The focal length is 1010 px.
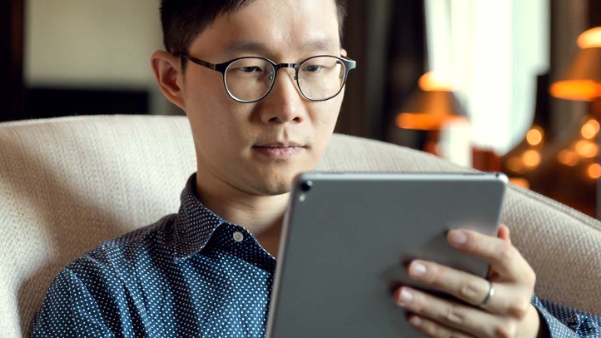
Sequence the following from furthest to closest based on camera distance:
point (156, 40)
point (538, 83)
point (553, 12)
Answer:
point (156, 40) → point (553, 12) → point (538, 83)

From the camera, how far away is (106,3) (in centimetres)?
625

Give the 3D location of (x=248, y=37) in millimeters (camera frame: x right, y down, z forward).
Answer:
(-55, -140, 1067)

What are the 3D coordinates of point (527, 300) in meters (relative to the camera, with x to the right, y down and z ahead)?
(0.20, 0.11, 0.90)

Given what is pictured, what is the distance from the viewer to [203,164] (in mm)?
1163

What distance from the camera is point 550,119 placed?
4.63 meters

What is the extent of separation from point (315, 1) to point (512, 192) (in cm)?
45

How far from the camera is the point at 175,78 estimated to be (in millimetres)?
1187

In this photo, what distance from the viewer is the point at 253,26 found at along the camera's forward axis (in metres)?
1.07

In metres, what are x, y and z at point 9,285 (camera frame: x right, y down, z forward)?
(-0.32, 0.13, 1.09)

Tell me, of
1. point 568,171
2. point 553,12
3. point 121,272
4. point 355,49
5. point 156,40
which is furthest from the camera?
point 355,49

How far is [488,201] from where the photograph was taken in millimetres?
846

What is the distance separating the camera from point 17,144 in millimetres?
1242

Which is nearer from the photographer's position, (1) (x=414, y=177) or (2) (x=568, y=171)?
(1) (x=414, y=177)

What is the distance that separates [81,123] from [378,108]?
611 cm

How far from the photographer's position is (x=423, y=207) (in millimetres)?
832

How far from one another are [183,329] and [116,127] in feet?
1.19

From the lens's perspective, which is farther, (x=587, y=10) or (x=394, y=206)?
(x=587, y=10)

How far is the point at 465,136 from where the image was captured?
6.46m

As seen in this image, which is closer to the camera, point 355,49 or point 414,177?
point 414,177

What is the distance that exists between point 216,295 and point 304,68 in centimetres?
27

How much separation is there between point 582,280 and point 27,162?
690mm

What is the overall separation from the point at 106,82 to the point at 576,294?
532 cm
